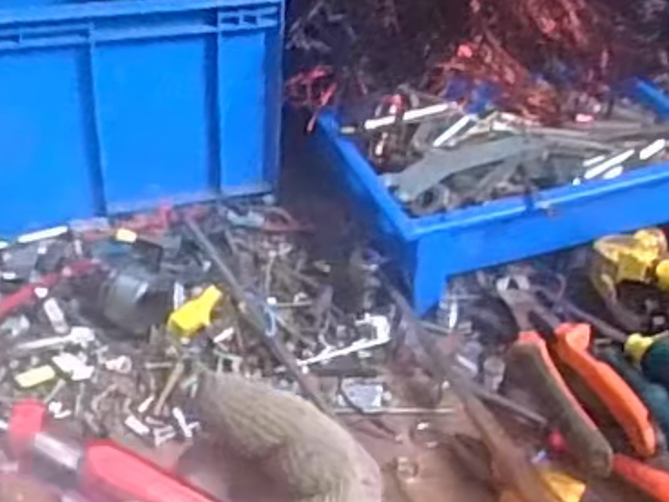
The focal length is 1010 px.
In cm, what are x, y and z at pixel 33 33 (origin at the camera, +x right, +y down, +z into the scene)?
(-20.8, -15.1, 72.1)

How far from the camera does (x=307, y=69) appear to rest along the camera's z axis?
2.654 ft

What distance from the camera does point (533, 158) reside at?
2.607ft

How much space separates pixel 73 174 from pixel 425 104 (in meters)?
0.282

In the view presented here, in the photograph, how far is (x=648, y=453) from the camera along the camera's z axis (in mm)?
588

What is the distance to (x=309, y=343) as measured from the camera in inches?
28.18

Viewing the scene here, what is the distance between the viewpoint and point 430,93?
33.34 inches

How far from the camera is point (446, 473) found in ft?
2.063

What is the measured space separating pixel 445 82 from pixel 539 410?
31.9 cm

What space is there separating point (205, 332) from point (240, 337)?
0.95 inches

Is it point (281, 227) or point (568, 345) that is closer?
point (568, 345)

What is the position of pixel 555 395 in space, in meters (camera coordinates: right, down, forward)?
(0.139, 0.091, 0.631)

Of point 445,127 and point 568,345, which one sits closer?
point 568,345

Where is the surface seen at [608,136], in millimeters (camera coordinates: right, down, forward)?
(225, -94, 821)

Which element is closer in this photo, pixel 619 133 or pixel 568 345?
pixel 568 345

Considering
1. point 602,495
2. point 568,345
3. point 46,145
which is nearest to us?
point 602,495

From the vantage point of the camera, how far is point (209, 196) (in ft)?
2.754

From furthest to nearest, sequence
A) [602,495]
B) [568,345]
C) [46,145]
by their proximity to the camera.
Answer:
[46,145]
[568,345]
[602,495]

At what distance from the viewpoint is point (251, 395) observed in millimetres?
279

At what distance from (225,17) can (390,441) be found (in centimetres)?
33.2

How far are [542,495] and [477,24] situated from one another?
1.413ft

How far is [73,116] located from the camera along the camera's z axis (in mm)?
765

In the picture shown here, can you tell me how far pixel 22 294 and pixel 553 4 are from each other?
19.07 inches
